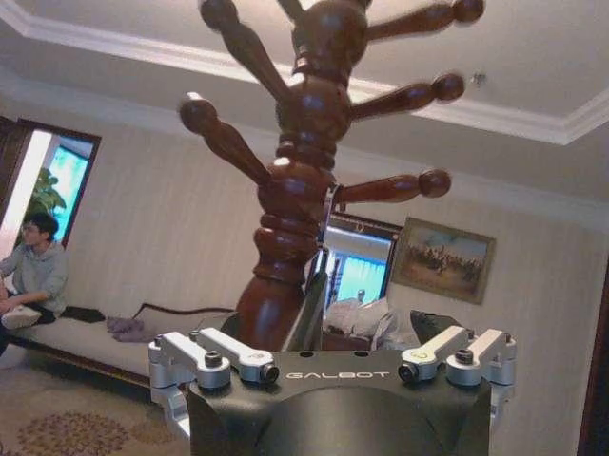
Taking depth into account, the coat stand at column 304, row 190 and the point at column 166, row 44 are 2.81 m apart.
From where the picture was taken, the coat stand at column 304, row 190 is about 0.39 m away.
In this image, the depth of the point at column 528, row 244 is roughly 3.34 m.
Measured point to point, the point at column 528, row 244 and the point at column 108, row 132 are 4.18 m apart.
